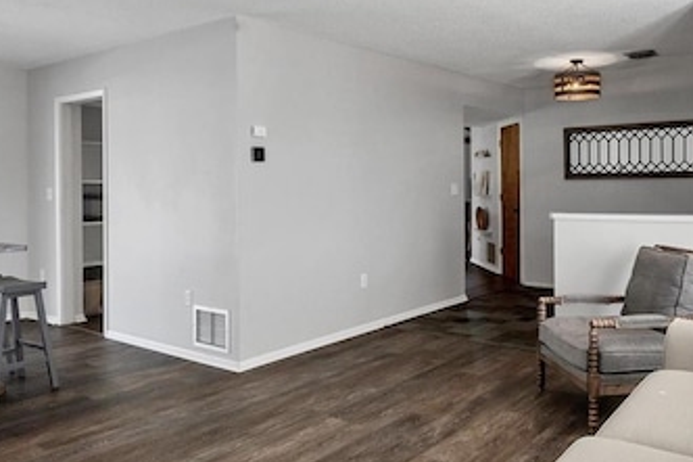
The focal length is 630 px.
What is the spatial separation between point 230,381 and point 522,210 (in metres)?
4.58

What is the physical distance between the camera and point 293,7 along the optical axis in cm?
414

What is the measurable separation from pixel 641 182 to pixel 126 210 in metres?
5.16

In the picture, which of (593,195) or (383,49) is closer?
(383,49)

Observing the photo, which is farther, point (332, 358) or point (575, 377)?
point (332, 358)

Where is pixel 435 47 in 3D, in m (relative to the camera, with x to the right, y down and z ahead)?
(0.77, -1.58, 5.26)

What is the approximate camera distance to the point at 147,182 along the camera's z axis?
17.2ft

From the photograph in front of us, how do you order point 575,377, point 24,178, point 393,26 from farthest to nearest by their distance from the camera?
1. point 24,178
2. point 393,26
3. point 575,377

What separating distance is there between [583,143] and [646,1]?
330 centimetres

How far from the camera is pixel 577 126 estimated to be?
7.00 m

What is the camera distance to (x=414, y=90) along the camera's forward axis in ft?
19.6

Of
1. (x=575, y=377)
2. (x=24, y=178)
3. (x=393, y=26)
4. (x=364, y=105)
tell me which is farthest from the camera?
(x=24, y=178)

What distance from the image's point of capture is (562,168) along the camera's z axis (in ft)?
23.5

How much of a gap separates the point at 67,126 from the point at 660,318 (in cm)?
550

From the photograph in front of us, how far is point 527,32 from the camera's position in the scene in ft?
15.4

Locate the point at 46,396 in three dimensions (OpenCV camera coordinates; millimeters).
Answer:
(-1790, 985, 4160)

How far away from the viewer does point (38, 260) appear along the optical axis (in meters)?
6.60

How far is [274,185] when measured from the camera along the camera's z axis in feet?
15.5

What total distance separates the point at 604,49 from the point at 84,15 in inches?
163

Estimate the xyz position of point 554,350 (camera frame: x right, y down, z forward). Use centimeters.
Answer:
(119, 67, 353)

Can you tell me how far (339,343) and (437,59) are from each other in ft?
9.00

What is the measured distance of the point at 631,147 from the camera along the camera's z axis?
260 inches

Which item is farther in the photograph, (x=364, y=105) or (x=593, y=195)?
(x=593, y=195)
